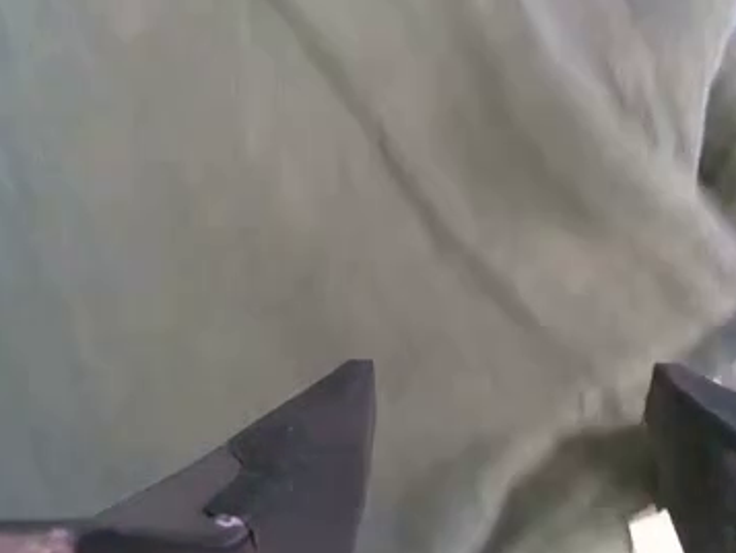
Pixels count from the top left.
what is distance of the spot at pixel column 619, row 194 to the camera 4.1 inches
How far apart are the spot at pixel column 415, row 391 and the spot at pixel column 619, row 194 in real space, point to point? 1.8 inches
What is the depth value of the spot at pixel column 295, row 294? 4.3 inches
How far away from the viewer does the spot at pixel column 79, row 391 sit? 4.4 inches
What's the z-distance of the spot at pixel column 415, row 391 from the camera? 4.4 inches
